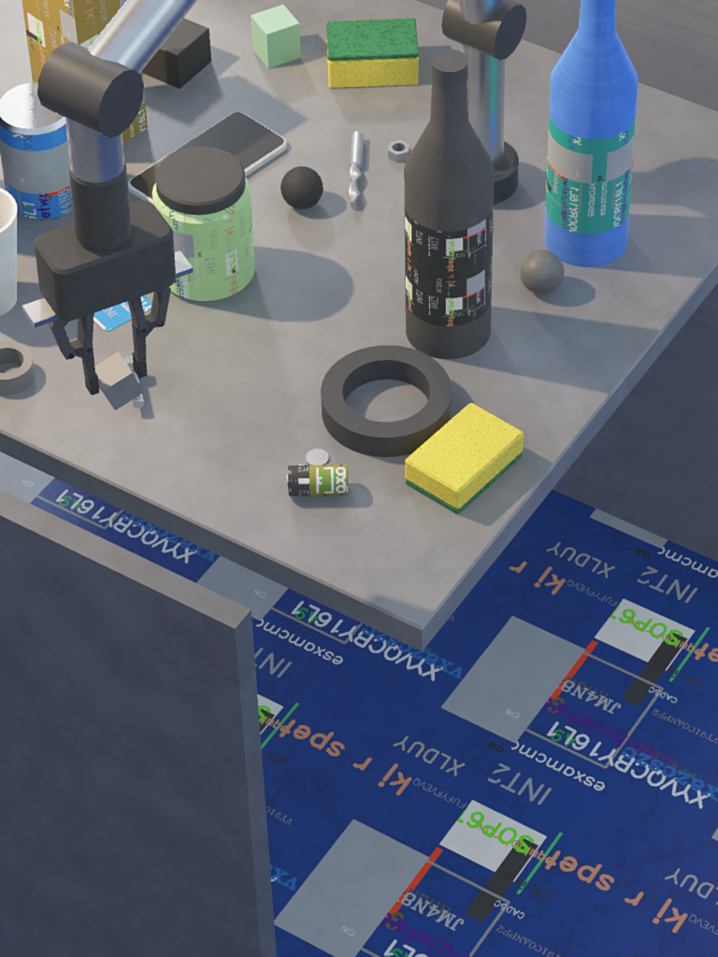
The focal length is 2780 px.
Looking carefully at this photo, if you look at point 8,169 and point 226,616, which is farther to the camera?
point 8,169

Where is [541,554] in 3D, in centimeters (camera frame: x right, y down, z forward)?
(21.3, 8.9, 324.9)

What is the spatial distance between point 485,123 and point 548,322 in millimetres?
199

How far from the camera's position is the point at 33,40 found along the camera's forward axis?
2600mm

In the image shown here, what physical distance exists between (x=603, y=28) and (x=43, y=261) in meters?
0.566

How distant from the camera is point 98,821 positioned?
7.187ft

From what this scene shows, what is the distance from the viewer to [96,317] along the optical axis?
249.7 centimetres

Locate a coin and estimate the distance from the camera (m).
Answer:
[317, 457], 2.370 m

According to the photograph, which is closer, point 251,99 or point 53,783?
point 53,783

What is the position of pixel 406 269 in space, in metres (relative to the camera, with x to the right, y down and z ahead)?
(0.041, -0.181, 2.413)

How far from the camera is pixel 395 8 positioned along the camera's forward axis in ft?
9.193

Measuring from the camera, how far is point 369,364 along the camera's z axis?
2.419m

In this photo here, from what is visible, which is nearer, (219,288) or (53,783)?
(53,783)

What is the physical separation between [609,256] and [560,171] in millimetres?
107

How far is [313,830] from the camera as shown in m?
2.983

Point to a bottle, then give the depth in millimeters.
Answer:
(449, 223), 2337 millimeters

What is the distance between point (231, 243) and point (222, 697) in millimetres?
618

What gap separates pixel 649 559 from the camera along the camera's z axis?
3.241m

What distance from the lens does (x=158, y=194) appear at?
2.447m
